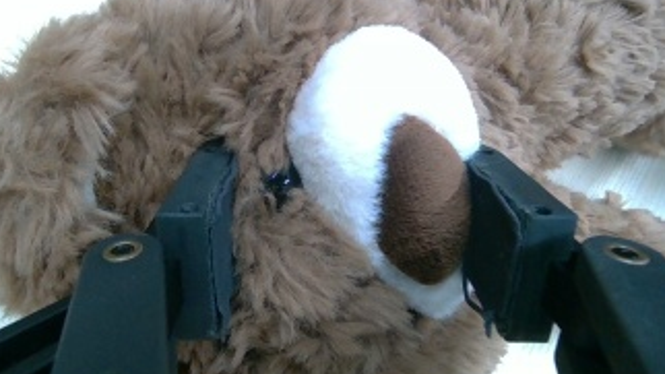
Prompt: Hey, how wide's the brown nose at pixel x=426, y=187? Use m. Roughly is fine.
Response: Around 0.02 metres.

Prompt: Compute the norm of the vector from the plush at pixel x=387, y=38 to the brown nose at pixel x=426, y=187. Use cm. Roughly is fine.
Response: Around 4 centimetres.

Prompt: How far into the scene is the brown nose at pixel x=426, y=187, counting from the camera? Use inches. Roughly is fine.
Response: Around 4 inches.

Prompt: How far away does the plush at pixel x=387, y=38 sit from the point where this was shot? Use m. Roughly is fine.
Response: Around 0.11 metres.

